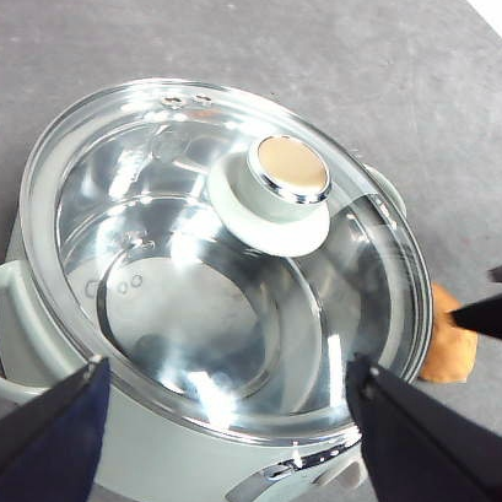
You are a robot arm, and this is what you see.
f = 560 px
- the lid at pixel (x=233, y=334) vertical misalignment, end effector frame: down: 5 inches
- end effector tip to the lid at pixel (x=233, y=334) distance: 11 inches
